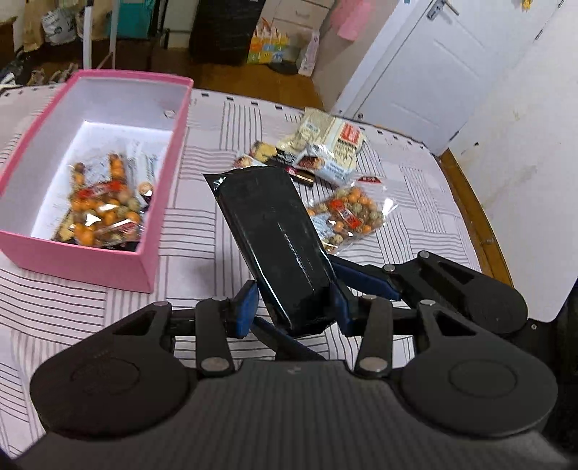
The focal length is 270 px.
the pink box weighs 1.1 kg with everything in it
In this picture, how far from the camera is the surface at column 127, row 52? Report lengths in centimetres. Round it. Reply in plain English.

I'd estimate 105 cm.

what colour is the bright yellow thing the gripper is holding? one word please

black

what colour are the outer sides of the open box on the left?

pink

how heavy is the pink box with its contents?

1.1 kg

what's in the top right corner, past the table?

a white door

How far does the pink box seen at column 108, row 260 lie from the point of view of this shot? Report lengths in centimetres. Round it. Reply in plain English.

The pink box seen at column 108, row 260 sits about 20 cm away.

How far away does the surface at column 372, row 102 sit from the point where this was shot? Report lengths in centimetres. Round it. Reply in plain English.

142 cm or so.

